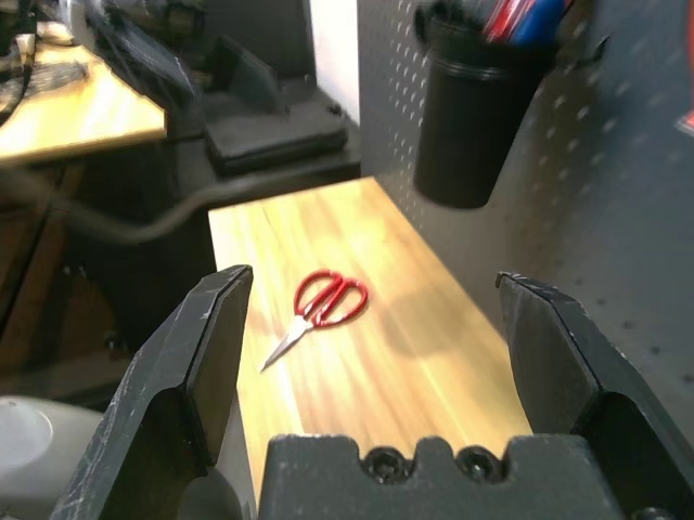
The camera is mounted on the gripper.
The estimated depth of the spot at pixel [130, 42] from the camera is 249 mm.
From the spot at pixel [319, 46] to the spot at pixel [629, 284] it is 1357 mm.
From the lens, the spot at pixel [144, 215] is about 835 mm away.
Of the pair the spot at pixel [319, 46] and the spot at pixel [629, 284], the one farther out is the spot at pixel [319, 46].
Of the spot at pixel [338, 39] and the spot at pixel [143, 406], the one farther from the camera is the spot at pixel [338, 39].
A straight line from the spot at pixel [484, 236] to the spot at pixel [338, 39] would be 973 mm long.
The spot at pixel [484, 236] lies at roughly 462 mm from the camera.
